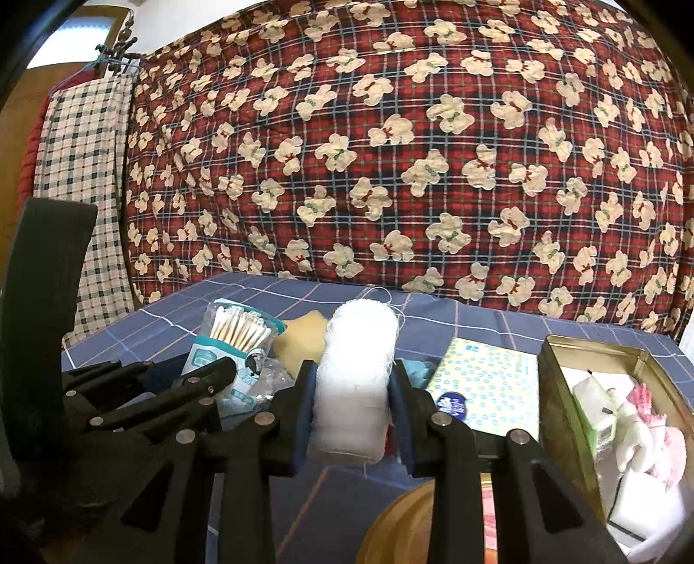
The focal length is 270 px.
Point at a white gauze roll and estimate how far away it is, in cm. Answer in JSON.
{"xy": [350, 404], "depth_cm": 9.9}
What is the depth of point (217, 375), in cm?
14.0
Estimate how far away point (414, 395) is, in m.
0.092
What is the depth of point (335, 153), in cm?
41.2
